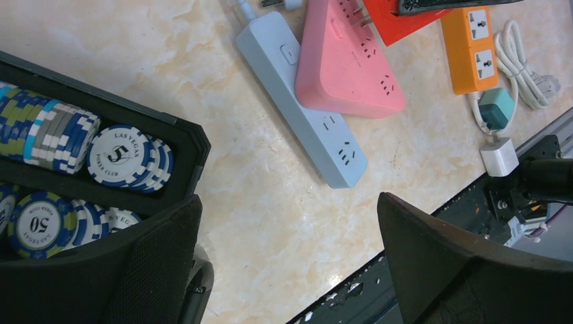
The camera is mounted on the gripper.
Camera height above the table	26.6 centimetres
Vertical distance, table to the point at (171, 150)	4.9 centimetres
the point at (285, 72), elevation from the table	3.7 centimetres
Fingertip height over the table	13.2 centimetres
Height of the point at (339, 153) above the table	3.2 centimetres
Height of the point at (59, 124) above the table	7.0 centimetres
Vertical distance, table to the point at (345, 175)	3.7 centimetres
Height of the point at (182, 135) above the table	5.4 centimetres
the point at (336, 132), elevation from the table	3.1 centimetres
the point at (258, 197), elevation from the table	0.0 centimetres
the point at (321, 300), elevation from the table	0.0 centimetres
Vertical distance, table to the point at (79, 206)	5.4 centimetres
